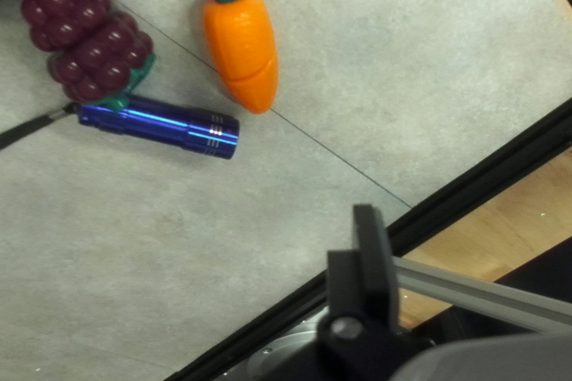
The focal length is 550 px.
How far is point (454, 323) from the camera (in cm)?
56.2
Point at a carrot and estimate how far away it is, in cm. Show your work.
Location: (238, 29)
Opposite edges: (209, 48), (272, 29)
Size in pixels = √((272 - 209)² + (48 - 29)²) = 66 px
Actual size ≈ 3.2 cm
Depth = focal length · actual size / size in pixels = 550 · 3.2 / 66 = 26.7 cm
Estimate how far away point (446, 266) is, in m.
0.49
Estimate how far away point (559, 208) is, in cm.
45.4
